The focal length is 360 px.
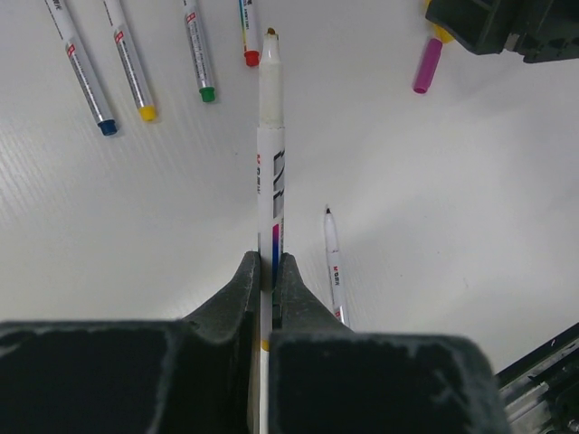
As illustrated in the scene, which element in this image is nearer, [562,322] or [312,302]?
[312,302]

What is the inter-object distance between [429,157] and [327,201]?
98mm

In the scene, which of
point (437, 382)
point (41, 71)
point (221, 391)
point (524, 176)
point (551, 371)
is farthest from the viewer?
point (551, 371)

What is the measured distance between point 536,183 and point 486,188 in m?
0.06

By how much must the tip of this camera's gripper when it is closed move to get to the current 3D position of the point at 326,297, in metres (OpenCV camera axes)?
(0.028, 0.042, 0.128)

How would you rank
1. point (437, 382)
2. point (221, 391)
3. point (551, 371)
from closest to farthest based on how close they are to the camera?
1. point (437, 382)
2. point (221, 391)
3. point (551, 371)

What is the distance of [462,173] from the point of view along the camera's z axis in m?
0.31

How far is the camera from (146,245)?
238 mm

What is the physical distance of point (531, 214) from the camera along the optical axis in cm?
33.2

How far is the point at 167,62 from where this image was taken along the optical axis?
234 mm

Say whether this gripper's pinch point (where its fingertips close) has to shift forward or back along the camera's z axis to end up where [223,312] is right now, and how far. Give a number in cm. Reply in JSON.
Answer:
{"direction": "back", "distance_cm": 6.4}

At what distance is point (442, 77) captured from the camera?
294mm

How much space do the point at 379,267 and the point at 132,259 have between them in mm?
186

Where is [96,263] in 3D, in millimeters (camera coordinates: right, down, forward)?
(-125, 29, 230)

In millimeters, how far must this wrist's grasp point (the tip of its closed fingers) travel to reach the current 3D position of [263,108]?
65

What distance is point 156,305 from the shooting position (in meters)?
0.24

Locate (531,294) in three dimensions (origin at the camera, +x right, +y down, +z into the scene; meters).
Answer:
(0.235, 0.072, 0.339)

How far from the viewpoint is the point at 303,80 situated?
0.26 m

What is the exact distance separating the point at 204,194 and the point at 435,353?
0.745 feet

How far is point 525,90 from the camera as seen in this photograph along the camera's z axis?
1.047ft

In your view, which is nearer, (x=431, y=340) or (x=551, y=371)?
(x=431, y=340)

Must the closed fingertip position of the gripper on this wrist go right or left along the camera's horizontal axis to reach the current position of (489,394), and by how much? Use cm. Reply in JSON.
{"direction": "right", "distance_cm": 1.7}

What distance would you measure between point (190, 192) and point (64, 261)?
91 mm

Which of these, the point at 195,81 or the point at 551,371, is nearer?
the point at 195,81

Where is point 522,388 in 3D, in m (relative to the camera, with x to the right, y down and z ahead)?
(0.228, 0.164, 0.341)

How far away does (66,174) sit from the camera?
0.22m

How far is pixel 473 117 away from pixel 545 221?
0.13m
